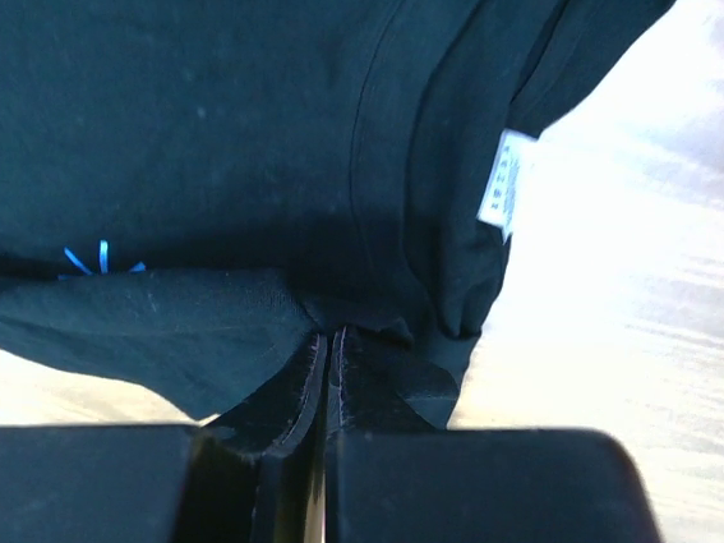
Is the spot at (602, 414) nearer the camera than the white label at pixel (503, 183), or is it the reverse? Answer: the white label at pixel (503, 183)
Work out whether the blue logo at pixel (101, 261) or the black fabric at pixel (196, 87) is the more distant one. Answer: the blue logo
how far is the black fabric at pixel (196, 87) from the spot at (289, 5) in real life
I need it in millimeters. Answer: 48 millimeters
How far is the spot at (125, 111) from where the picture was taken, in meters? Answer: 0.201 meters
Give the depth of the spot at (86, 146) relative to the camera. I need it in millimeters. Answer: 209 millimeters
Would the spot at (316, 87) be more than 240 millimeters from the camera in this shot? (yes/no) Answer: no
